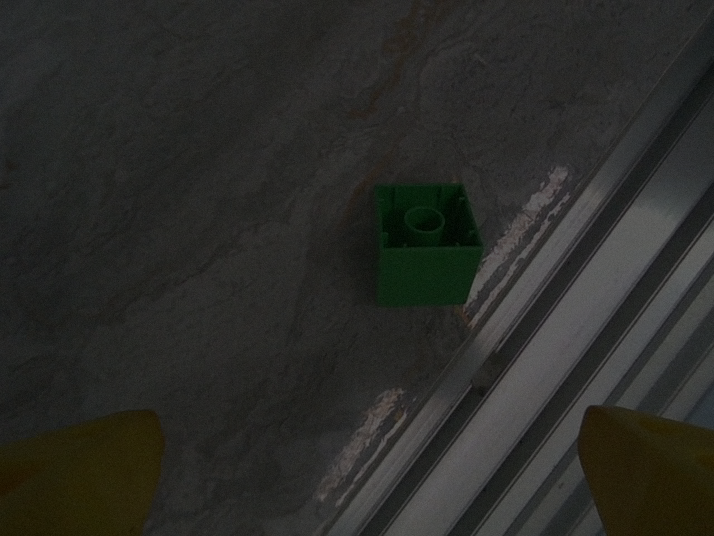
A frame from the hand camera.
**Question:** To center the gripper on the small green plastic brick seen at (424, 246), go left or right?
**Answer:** right

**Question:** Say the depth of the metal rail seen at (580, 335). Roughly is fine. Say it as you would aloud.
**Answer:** seventeen centimetres

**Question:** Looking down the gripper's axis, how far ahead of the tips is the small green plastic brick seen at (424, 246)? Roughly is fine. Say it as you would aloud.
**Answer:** six centimetres

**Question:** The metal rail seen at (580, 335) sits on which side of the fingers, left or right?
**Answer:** right

